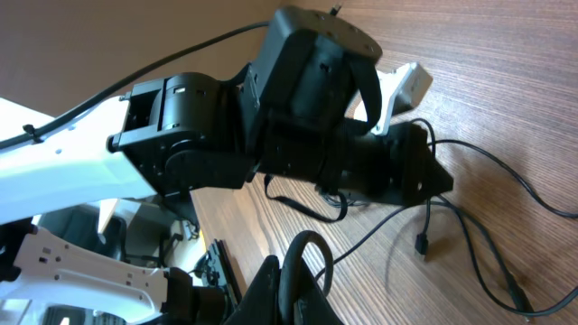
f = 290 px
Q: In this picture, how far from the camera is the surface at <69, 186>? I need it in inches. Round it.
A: 8 in.
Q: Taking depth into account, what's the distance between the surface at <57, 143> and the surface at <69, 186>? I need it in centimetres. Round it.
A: 3 cm.
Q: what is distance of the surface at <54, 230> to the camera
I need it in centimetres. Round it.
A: 231 cm.
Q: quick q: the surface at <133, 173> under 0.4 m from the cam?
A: Yes.
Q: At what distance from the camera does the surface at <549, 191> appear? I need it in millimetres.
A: 261 mm.
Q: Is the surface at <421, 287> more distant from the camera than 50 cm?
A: No.
